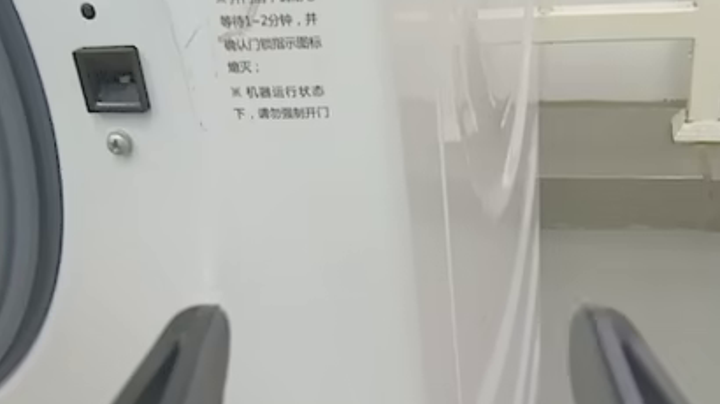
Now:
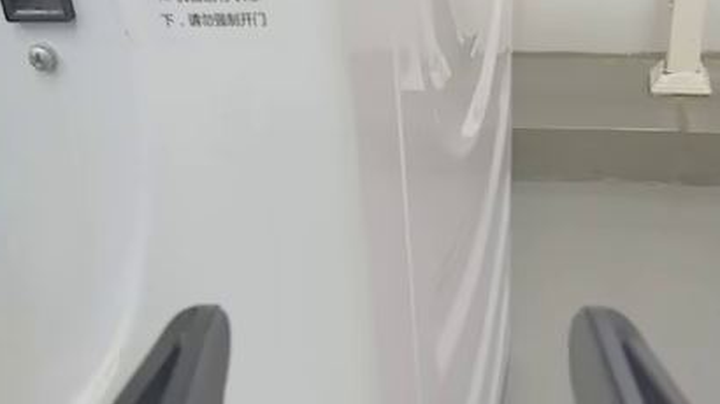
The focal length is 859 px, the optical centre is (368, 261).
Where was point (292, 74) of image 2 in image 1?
[352, 160]
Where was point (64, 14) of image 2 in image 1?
[140, 106]
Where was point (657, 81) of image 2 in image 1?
[679, 129]
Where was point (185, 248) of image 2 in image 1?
[249, 316]
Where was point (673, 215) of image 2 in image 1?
[699, 261]
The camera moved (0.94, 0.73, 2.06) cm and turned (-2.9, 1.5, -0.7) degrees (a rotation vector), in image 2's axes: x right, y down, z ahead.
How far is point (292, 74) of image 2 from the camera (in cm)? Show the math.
In image 1: (352, 160)
Lens distortion: small
Corrected for the turn = (352, 160) rotated by (2.9, -1.5, 0.7) degrees = (331, 115)
Disparity in y = 115 - 74 = 41 px
Pixels from centre = 115 - 261 = -146 px
Depth = (focal length * move down - pixels from centre * move ahead) / disparity = (859 * 0.73 - (-146) * 2.06) / 41 = (627.07 - (-300.76)) / 41 = 927.83 / 41 = 22.6 cm
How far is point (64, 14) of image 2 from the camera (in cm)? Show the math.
In image 1: (140, 106)
Lens distortion: small
Corrected for the turn = (140, 106) rotated by (2.9, -1.5, 0.7) degrees = (115, 56)
Disparity in x = 115 - 64 = 51 px
Pixels from centre = 115 - 368 = -253 px
Depth = (focal length * move right - pixels from centre * move ahead) / disparity = (859 * 0.94 - (-253) * 2.06) / 51 = (807.46 - (-521.18)) / 51 = 1328.64 / 51 = 26.1 cm
